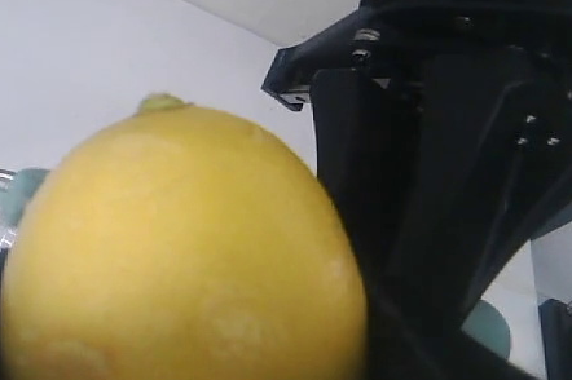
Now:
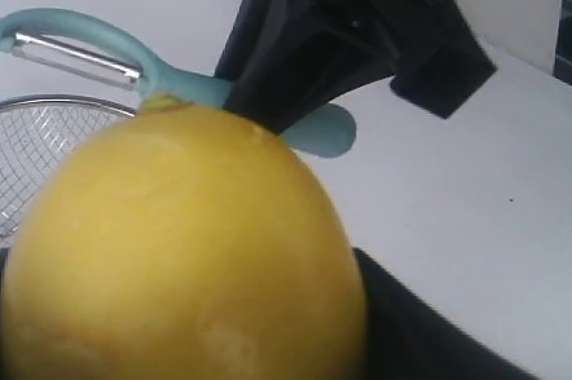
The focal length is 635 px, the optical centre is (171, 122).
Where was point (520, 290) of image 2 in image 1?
hidden
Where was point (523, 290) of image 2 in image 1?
hidden
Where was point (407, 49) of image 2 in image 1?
moved
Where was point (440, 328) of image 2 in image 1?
on the gripper
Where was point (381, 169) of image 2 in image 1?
hidden
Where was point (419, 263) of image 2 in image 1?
hidden
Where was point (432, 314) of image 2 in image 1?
on the gripper
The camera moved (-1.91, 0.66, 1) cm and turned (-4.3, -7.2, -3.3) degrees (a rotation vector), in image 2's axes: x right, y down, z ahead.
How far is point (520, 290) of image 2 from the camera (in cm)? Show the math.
In image 1: hidden, so can't triangulate
Estimated depth ≈ 43.9 cm
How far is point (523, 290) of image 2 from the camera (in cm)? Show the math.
In image 1: hidden, so can't triangulate
Estimated depth ≈ 43.9 cm
